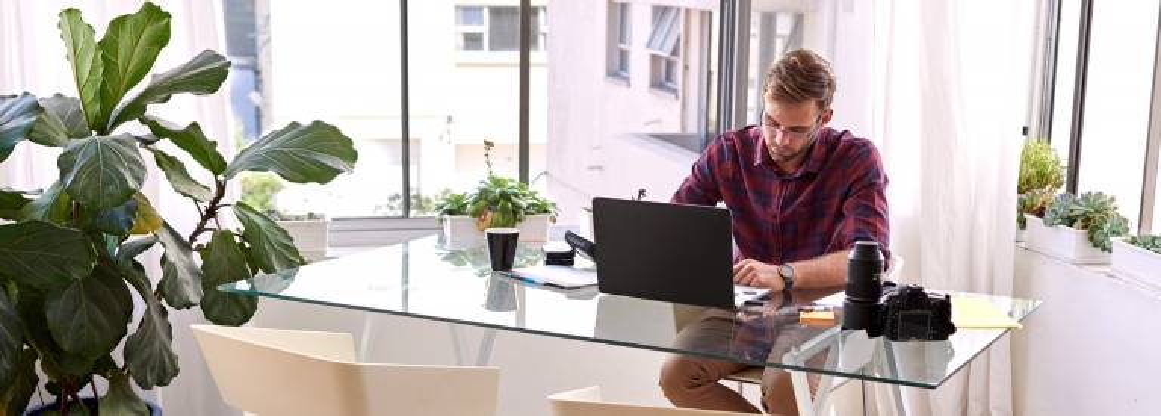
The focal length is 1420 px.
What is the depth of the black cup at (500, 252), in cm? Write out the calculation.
Edge pixels: (502, 227), (502, 271)
Actual size ≈ 10.3 cm
Size in the image = 271 - 227 = 44 px
Depth = focal length × actual size / size in the image = 1420 × 10.3 / 44 = 332.4 cm
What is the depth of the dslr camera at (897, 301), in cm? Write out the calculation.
Edge pixels: (842, 307), (952, 307)
Actual size ≈ 20.6 cm
Size in the image = 952 - 842 = 110 px
Depth = focal length × actual size / size in the image = 1420 × 20.6 / 110 = 265.9 cm
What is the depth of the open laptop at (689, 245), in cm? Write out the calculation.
Edge pixels: (597, 278), (765, 293)
Actual size ≈ 34.1 cm
Size in the image = √((765 - 597)² + (293 - 278)²) = 169 px
Depth = focal length × actual size / size in the image = 1420 × 34.1 / 169 = 286.5 cm
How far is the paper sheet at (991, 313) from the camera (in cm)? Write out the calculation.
Edge pixels: (954, 325), (1022, 325)
Actual size ≈ 13.5 cm
Size in the image = 1022 - 954 = 68 px
Depth = focal length × actual size / size in the image = 1420 × 13.5 / 68 = 281.9 cm
